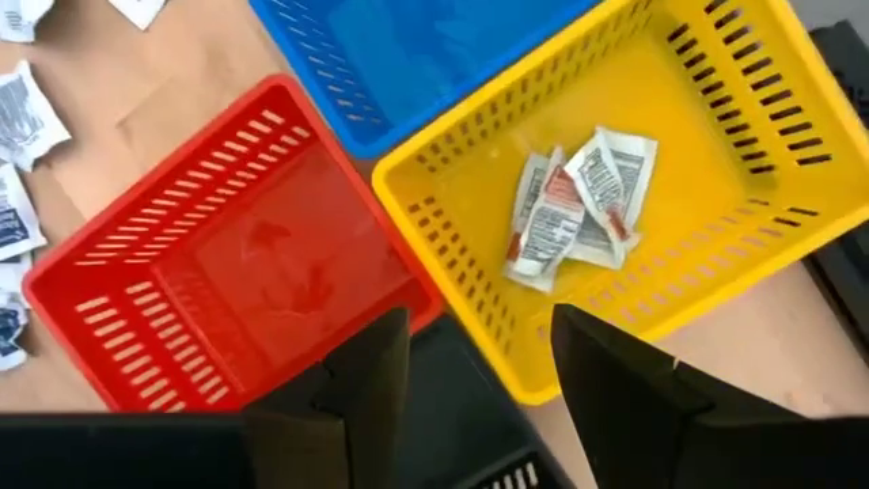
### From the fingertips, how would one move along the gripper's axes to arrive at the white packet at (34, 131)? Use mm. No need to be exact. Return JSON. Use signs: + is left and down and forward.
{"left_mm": 226, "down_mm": -32, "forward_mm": 144}

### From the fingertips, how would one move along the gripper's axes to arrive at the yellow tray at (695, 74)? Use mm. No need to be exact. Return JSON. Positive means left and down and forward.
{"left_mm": -104, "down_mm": -59, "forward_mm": 110}

